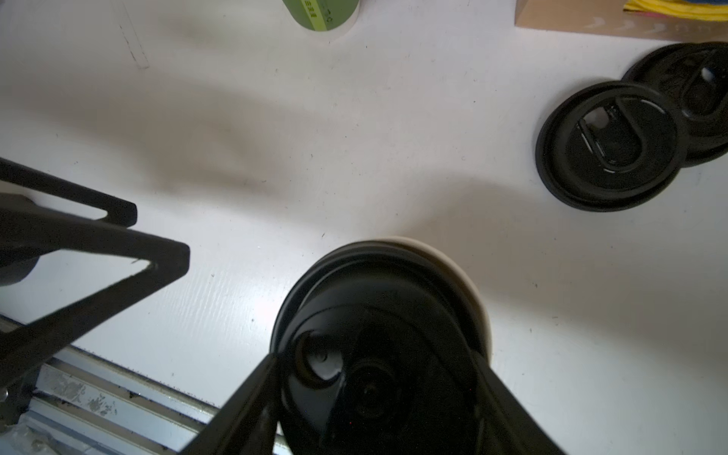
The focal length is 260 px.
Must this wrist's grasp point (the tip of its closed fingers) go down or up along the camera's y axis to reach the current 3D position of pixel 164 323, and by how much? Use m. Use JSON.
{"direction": "down", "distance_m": 0.037}

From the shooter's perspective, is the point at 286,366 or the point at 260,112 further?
the point at 260,112

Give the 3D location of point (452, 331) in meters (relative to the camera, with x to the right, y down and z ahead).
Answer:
(0.025, 0.033, 0.081)

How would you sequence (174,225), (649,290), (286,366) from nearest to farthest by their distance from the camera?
(286,366) < (649,290) < (174,225)

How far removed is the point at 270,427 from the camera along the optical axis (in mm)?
72

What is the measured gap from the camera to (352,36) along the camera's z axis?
231 millimetres

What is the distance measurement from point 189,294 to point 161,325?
0.037 meters

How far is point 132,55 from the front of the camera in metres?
0.251

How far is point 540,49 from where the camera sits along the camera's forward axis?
21.4 cm

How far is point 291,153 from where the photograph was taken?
0.229 meters

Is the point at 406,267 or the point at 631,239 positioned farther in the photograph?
the point at 631,239

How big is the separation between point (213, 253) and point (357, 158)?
153mm

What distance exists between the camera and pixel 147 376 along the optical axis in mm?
230

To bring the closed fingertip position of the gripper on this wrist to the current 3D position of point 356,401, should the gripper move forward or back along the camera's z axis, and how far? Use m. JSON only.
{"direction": "back", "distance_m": 0.017}

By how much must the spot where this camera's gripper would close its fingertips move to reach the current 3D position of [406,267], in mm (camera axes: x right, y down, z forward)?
(14, -34, 2)

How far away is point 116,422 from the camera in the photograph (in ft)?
0.747

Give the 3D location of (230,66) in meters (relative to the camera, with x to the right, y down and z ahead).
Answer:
(-0.135, -0.137, 0.240)

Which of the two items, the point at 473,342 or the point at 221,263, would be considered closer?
the point at 473,342

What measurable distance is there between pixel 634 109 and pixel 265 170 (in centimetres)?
28.1

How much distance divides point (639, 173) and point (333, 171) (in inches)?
8.75

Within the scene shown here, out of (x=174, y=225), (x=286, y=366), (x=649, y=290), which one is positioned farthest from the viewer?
(x=174, y=225)

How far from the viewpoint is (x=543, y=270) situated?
203 millimetres

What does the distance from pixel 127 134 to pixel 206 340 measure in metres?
0.201

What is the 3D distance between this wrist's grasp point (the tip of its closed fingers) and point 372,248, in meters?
0.041

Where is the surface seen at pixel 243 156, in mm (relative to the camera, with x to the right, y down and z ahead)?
(-119, -56, 234)

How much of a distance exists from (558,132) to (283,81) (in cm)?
23.2

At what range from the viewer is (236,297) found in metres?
0.226
